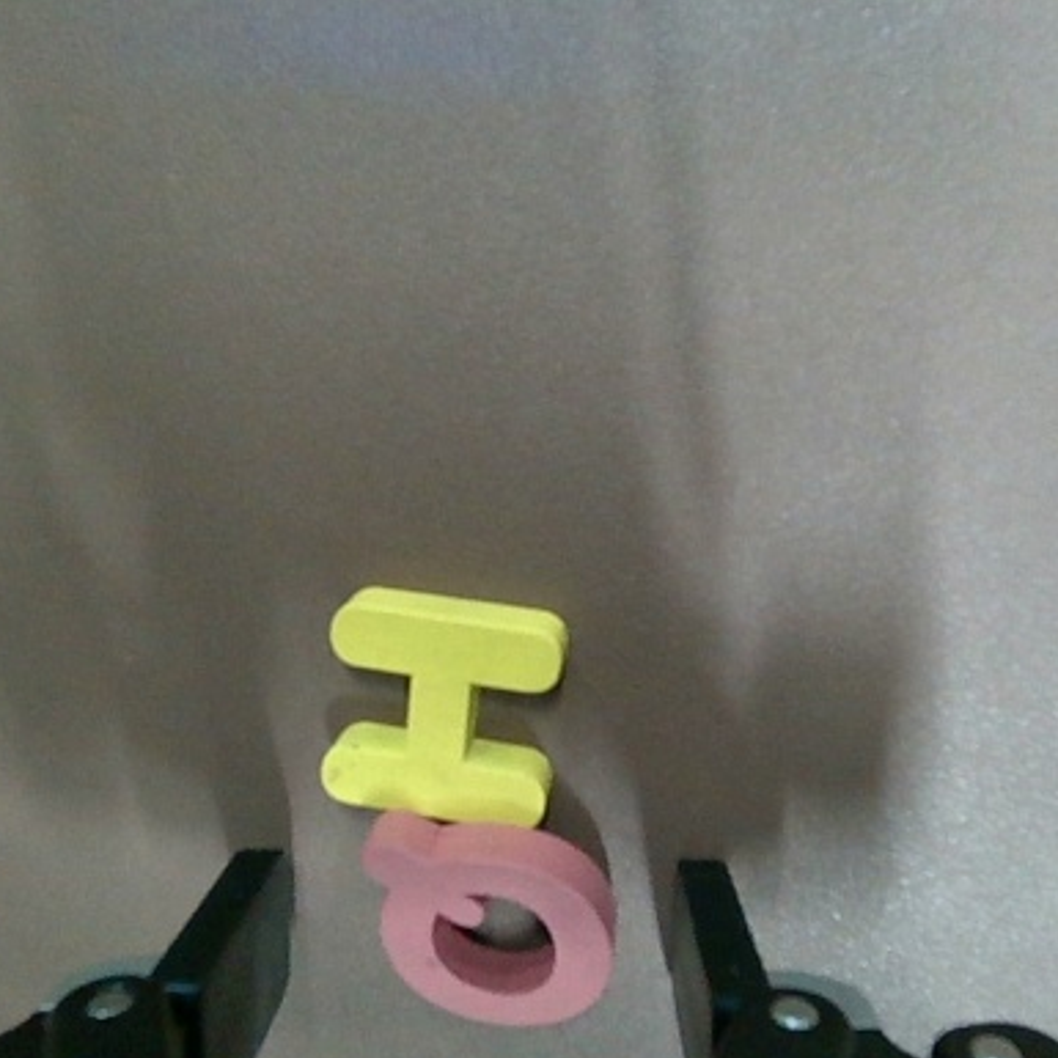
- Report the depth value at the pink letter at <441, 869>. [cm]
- 14 centimeters.
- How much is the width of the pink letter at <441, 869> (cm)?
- 3 centimeters.
